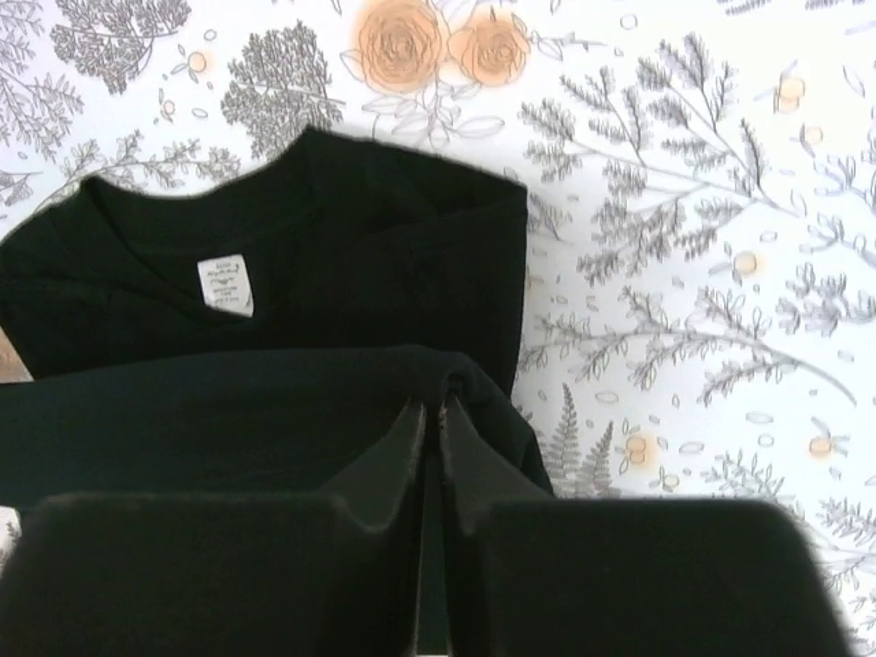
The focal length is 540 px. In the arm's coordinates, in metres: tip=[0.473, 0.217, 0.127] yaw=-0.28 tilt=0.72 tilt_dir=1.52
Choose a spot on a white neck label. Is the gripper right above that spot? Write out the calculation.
White neck label: at (226, 288)
Where the gripper would land: (476, 342)
Offset right in the image ≈ -0.130 m
Offset up in the image ≈ 0.020 m
Image right, in the arm's axes = (cos(yaw), sin(yaw)) = (cos(-0.28), sin(-0.28)) = (0.961, -0.276)
Image up, in the arm's axes = (-sin(yaw), cos(yaw)) = (0.276, 0.961)
Move = offset right × image right + offset up × image up = -0.130 × (0.961, -0.276) + 0.020 × (0.276, 0.961) = (-0.119, 0.055) m
New position = tip + move = (0.473, 0.217) + (-0.119, 0.055) = (0.354, 0.272) m
Length of the move = √((-0.119)² + 0.055²) = 0.131 m
Lined up (within 0.02 m)? 0.131 ≥ 0.02, so no
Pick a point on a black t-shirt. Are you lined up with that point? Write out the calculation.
Black t-shirt: at (372, 245)
Where the gripper would land: (476, 342)
Offset right in the image ≈ -0.047 m
Offset up in the image ≈ 0.042 m
Image right, in the arm's axes = (cos(yaw), sin(yaw)) = (cos(-0.28), sin(-0.28)) = (0.961, -0.276)
Image up, in the arm's axes = (-sin(yaw), cos(yaw)) = (0.276, 0.961)
Move = offset right × image right + offset up × image up = -0.047 × (0.961, -0.276) + 0.042 × (0.276, 0.961) = (-0.034, 0.053) m
New position = tip + move = (0.473, 0.217) + (-0.034, 0.053) = (0.439, 0.270) m
Length of the move = √((-0.034)² + 0.053²) = 0.063 m
Lined up (within 0.02 m)? 0.063 ≥ 0.02, so no
